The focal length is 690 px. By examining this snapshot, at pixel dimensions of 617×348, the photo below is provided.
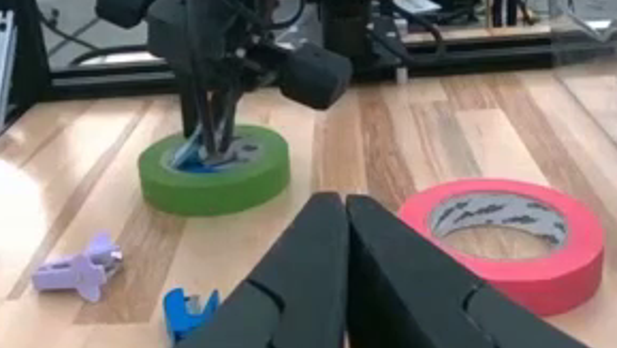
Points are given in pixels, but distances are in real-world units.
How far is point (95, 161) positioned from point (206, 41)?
0.224 metres

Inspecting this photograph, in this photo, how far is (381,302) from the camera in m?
0.079

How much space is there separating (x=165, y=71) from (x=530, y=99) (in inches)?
15.72

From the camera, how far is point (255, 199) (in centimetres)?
51.6

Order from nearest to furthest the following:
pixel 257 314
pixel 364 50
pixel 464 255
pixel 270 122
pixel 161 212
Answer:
pixel 257 314
pixel 464 255
pixel 161 212
pixel 270 122
pixel 364 50

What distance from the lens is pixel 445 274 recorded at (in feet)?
0.255

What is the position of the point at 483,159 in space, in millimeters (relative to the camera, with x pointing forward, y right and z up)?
(559, 139, 13)

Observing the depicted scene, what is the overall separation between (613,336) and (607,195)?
15.4 cm

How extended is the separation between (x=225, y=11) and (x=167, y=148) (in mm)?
168

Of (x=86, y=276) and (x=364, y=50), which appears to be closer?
(x=86, y=276)

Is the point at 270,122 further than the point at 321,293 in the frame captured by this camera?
Yes

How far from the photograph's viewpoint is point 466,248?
436 millimetres

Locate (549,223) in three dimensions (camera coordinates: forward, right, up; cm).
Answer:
(43.2, 14.6, -2.9)

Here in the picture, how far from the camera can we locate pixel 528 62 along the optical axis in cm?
74.4

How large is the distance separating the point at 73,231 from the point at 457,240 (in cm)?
26.8

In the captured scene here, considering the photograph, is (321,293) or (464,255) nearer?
(321,293)

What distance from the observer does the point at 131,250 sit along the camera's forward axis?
1.543ft

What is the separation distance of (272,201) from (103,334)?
0.169 m

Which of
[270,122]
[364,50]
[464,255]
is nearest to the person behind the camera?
[464,255]

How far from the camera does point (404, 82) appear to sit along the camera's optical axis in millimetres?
739

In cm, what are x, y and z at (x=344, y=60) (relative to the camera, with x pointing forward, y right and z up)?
(48.0, 2.5, 7.9)

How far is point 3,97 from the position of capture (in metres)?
0.702

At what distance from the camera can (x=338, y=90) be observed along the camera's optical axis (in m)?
0.465
